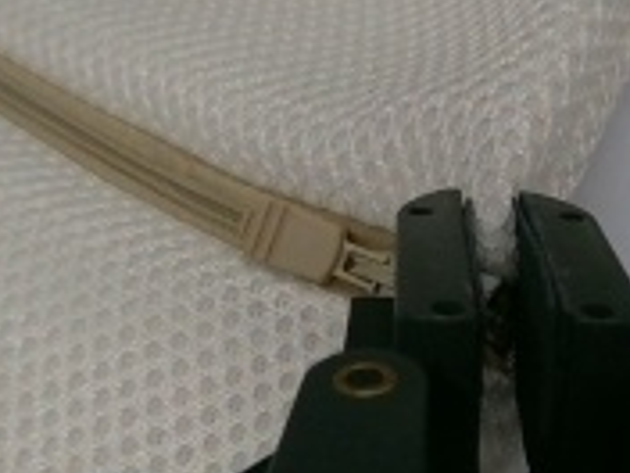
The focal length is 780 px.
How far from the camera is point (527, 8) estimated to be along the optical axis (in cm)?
14.7

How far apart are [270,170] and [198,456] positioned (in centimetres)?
5.0

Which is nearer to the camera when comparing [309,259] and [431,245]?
[431,245]

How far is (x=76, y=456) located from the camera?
114mm

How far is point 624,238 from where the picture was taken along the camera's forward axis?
133 mm

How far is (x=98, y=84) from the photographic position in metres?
0.166

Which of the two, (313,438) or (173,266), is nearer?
(313,438)

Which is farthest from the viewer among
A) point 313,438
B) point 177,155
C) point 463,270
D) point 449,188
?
point 177,155

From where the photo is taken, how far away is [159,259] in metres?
0.136

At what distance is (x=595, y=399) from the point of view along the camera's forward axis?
0.074 meters

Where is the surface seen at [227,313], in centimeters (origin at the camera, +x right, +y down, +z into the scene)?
(-1.3, 1.2, 12.3)

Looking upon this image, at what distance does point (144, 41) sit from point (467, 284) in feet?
0.362

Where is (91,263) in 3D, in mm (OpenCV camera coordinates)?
(-38, 5, 140)

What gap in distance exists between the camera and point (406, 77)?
144 millimetres

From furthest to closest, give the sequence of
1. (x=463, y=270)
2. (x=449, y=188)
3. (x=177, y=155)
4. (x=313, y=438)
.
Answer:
(x=177, y=155), (x=449, y=188), (x=463, y=270), (x=313, y=438)

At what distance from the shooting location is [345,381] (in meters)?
0.074

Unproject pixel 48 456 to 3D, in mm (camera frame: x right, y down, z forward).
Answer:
(-37, 31, 115)

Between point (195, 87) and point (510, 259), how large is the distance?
0.075 m

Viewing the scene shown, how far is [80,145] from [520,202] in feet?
0.311

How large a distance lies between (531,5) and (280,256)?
0.231ft

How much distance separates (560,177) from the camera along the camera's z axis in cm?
12.3

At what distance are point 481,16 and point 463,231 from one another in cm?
7.5

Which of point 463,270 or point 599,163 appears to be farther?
point 599,163
